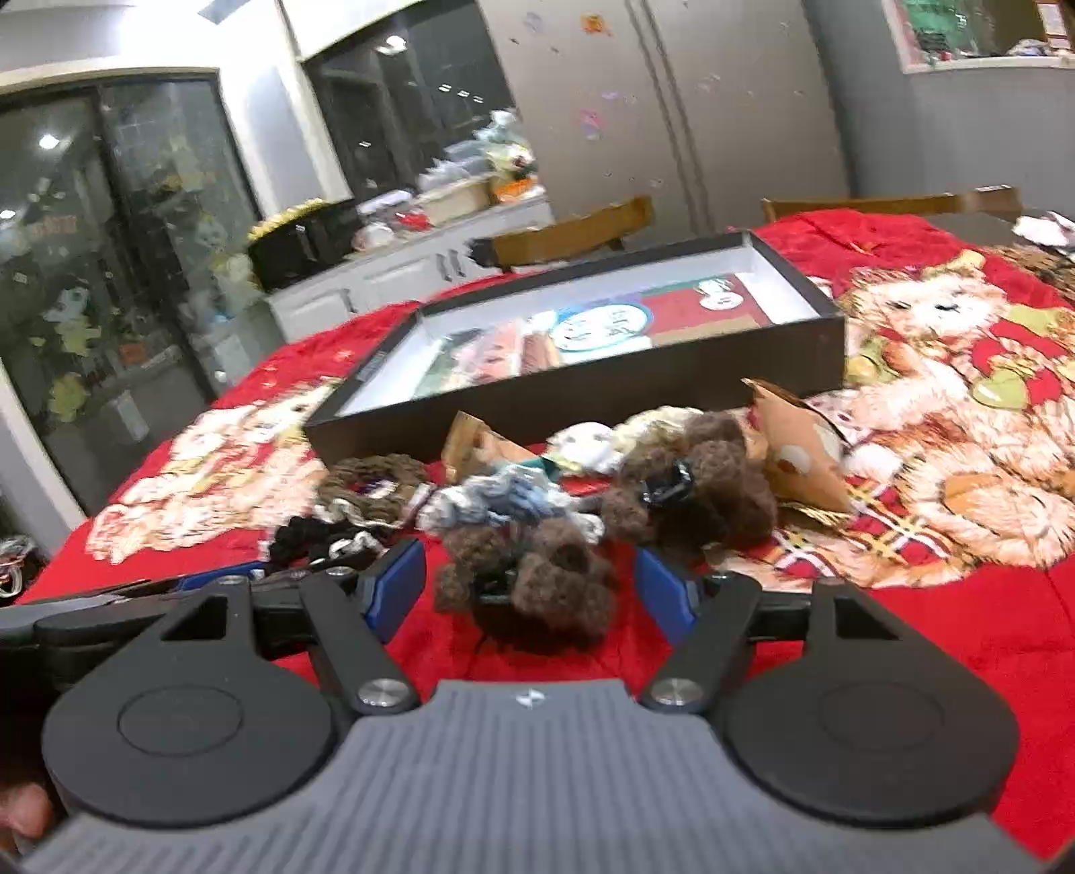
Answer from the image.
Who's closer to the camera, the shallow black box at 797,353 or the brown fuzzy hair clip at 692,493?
The brown fuzzy hair clip.
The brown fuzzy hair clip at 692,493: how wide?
1.6 in.
